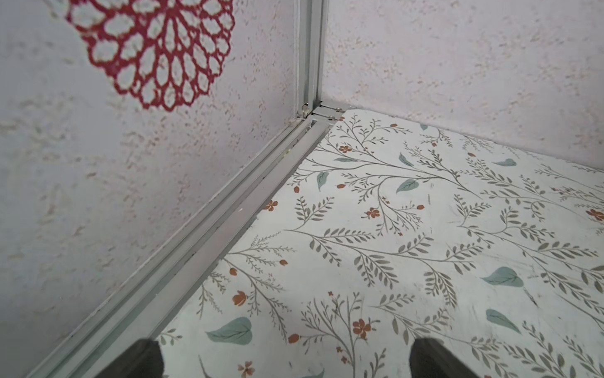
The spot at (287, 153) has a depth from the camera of 38.9 centimeters.
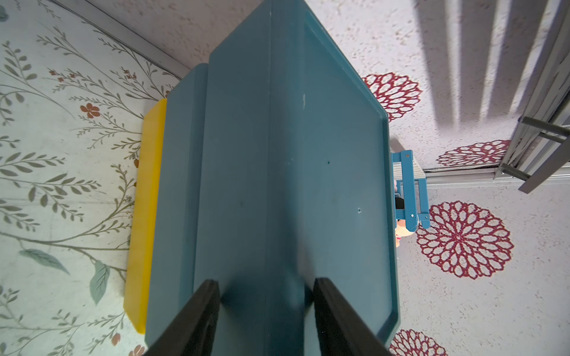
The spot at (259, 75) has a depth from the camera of 10.0 centimeters.
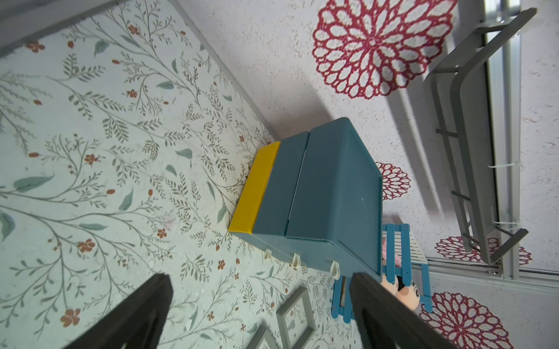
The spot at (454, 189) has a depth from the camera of 36.6 centimeters.
